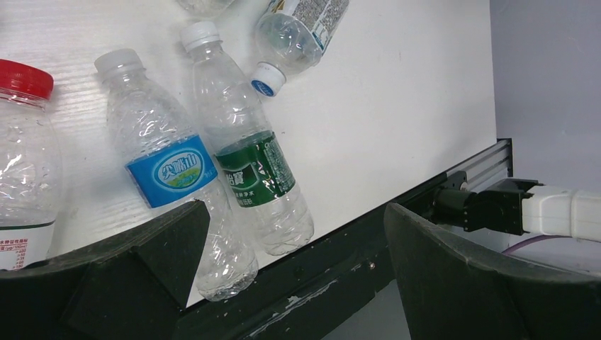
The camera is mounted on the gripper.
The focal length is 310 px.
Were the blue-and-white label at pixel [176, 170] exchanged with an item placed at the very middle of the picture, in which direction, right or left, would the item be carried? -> left
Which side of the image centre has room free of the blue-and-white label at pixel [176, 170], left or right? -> right
